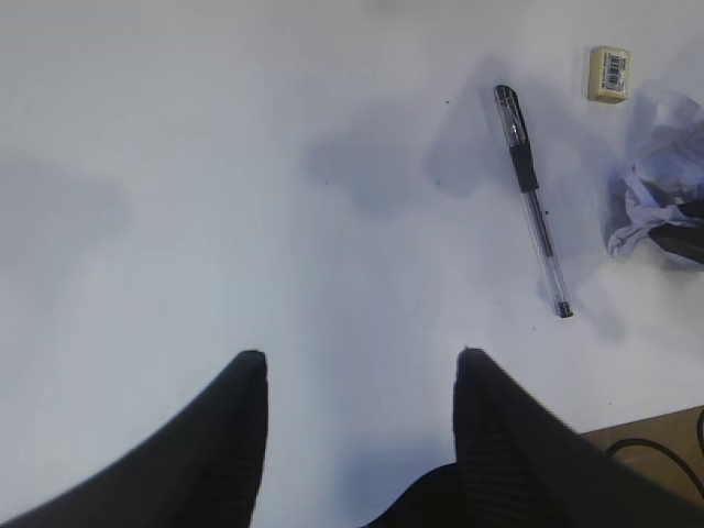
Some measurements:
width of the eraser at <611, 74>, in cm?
2.5 cm
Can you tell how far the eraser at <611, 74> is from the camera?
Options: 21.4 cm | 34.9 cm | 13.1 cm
34.9 cm
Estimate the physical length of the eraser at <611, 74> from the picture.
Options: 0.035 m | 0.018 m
0.035 m
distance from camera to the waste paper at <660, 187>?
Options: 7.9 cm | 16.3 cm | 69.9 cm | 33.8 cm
33.8 cm
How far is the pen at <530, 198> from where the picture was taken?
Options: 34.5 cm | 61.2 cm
34.5 cm
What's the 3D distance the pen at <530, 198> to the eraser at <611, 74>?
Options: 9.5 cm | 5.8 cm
9.5 cm
